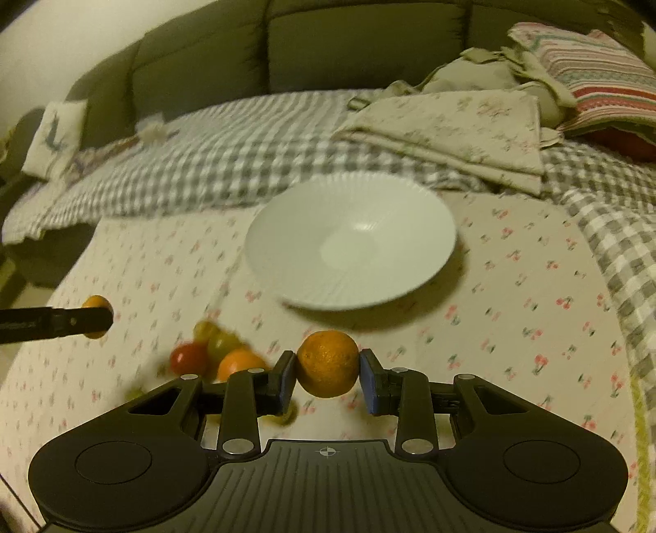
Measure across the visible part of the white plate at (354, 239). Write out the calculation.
Physical size ≈ 20.7 cm
Edges: (246, 255), (455, 225)
Size in pixels = √((455 − 246)² + (255 − 225)²) = 211 px
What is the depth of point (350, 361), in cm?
13.3
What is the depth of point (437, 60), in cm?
59.2
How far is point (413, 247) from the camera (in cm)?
29.7
